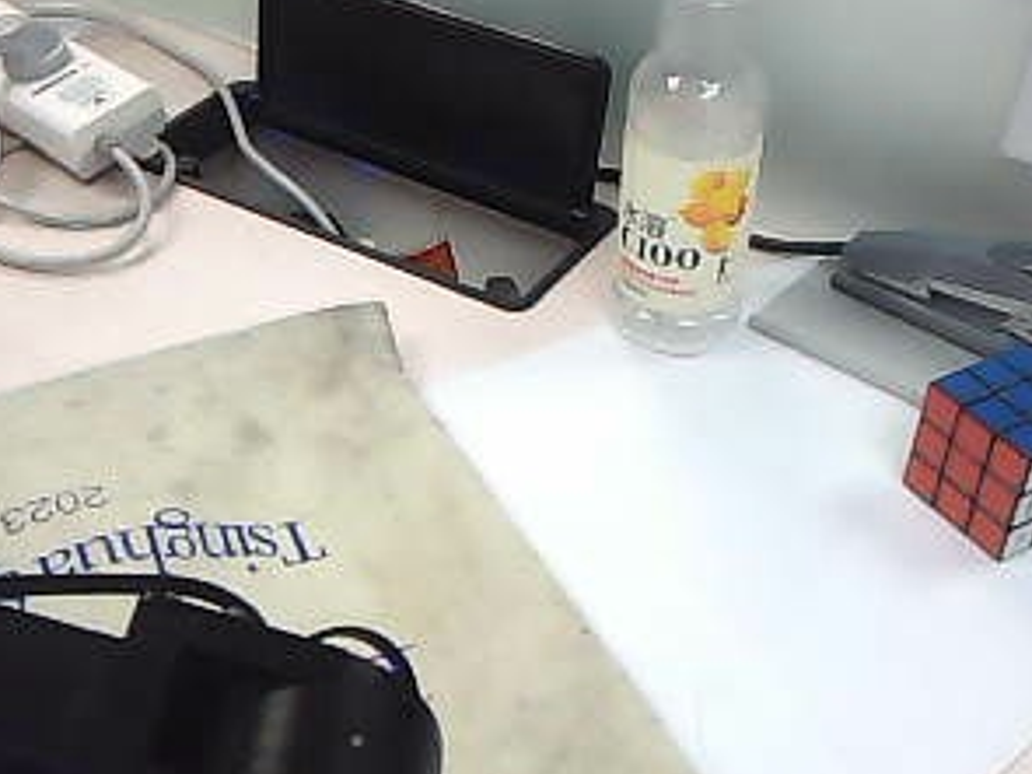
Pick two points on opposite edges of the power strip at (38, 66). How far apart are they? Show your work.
Physical size ≈ 6.3 cm
Edges: (0, 125), (60, 35)
Apparent size = sqrt((60 - 0)^2 + (125 - 35)^2) = 108 px
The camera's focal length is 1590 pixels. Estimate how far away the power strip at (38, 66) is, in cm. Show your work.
Distance from the camera = focal length * physical size / apparent size = 1590 * 6.3 / 108 = 92.8 cm
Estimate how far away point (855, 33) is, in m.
0.785
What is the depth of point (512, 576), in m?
0.623
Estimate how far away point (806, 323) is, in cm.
79.6
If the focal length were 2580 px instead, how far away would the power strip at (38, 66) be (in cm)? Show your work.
Distance from the camera = focal length * physical size / apparent size = 2580 * 6.3 / 108 = 150.5 cm
